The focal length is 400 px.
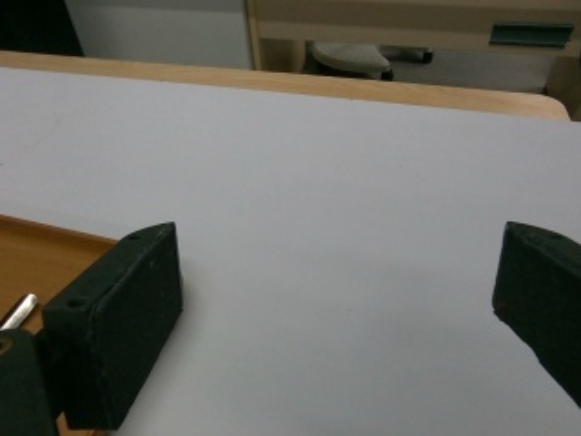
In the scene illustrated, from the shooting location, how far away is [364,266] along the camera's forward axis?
20.8 centimetres

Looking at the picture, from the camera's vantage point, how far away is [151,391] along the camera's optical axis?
16.5 cm

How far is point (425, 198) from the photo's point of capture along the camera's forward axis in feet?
0.808

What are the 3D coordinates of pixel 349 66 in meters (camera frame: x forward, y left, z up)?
(1.761, -0.267, 0.683)

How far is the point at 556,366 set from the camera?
0.259 ft

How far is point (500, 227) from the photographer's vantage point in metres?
0.223

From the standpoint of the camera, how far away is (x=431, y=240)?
0.219 m

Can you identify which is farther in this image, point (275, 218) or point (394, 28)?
point (394, 28)

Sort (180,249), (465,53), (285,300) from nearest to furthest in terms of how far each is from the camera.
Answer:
(285,300), (180,249), (465,53)

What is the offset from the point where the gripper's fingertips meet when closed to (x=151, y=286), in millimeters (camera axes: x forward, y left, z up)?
(-28, 42, -8)

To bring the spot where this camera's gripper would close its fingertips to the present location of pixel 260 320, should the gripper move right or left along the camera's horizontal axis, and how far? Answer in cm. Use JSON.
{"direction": "left", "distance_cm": 2.7}

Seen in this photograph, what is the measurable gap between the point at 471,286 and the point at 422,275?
0.079ft

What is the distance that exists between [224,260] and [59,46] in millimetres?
1431

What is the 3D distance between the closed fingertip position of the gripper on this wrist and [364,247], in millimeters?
110

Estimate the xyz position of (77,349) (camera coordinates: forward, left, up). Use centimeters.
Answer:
(6.5, 3.5, -2.1)

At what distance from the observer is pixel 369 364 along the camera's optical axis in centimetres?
16.7

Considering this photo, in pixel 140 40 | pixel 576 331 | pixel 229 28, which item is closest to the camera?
pixel 576 331

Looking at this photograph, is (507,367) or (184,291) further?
(184,291)

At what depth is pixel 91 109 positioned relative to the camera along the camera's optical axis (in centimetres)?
37.3

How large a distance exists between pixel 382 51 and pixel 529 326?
6.702ft

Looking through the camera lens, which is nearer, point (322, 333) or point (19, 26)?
point (322, 333)

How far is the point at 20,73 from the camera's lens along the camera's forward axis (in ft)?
1.499

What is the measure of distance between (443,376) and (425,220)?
98 mm

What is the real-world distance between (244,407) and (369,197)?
146 millimetres

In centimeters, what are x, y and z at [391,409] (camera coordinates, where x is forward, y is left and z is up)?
(15.2, -3.9, -7.5)

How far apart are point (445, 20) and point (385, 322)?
1.255 metres

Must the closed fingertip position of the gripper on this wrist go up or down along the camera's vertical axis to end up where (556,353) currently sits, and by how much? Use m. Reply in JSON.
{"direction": "down", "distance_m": 0.021}
